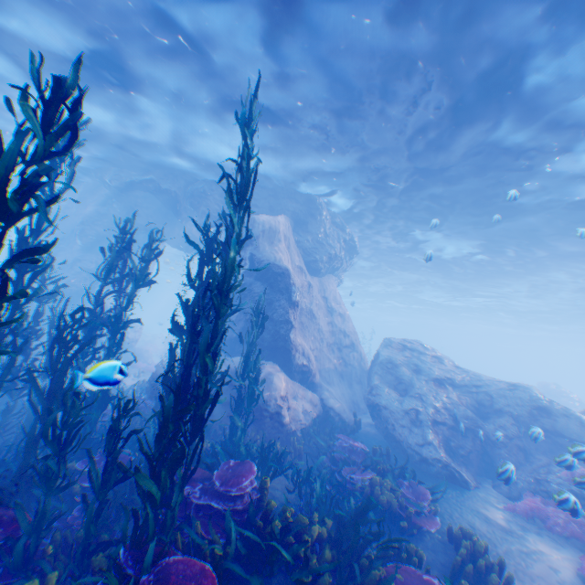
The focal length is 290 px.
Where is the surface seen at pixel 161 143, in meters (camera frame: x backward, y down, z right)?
(-14.64, -7.48, -6.57)

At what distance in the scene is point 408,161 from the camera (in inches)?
494

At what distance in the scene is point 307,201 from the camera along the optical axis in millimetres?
16969

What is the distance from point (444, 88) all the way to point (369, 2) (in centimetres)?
342

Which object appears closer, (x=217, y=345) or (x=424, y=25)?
(x=217, y=345)

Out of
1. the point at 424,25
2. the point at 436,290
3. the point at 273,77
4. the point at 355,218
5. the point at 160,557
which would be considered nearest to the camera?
the point at 160,557

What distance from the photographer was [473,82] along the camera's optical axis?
857cm

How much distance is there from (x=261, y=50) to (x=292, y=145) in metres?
4.32

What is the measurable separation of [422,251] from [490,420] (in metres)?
14.3

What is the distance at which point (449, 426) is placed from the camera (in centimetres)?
1112

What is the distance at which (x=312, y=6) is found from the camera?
291 inches

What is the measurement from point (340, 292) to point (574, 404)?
28978 mm

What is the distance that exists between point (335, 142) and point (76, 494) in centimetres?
1363

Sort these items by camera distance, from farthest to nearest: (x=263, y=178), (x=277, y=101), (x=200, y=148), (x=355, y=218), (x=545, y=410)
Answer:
(x=355, y=218) → (x=263, y=178) → (x=200, y=148) → (x=545, y=410) → (x=277, y=101)

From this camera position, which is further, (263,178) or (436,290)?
(436,290)

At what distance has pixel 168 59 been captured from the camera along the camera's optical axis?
973 centimetres

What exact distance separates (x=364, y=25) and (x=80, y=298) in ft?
78.4

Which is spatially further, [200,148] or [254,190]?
[254,190]

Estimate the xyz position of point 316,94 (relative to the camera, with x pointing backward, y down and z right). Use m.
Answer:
(-10.02, -6.78, 0.83)

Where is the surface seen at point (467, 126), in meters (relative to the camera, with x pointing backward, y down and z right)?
(-10.17, -5.77, 6.09)

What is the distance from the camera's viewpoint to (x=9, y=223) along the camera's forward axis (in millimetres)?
3045

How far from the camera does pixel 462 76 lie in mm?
8445

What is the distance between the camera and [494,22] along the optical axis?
7.01 metres
